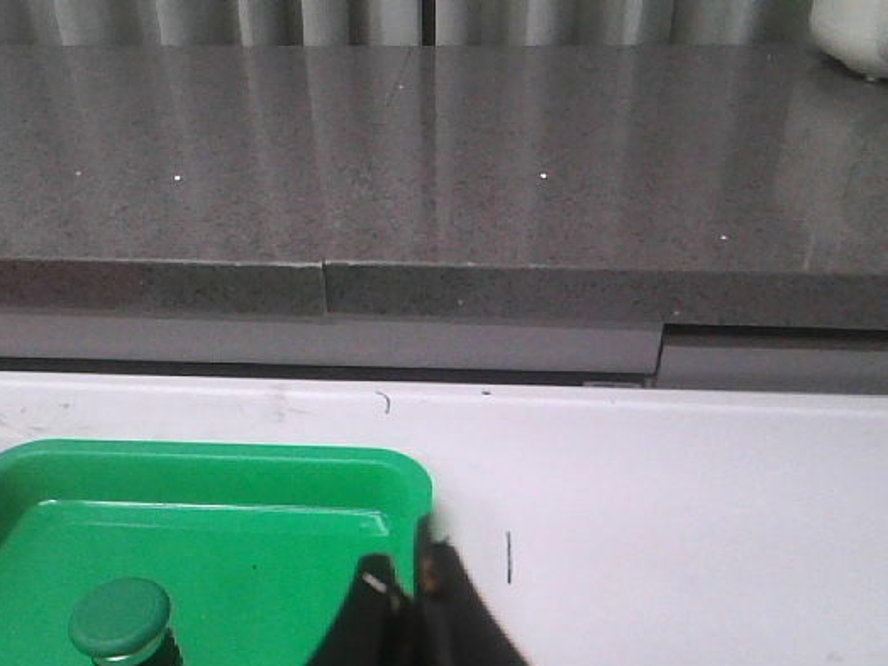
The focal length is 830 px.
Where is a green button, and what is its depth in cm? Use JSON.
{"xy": [122, 617], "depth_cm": 31.9}
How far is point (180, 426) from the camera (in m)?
0.557
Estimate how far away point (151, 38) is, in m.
1.064
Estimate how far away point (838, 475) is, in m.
0.497
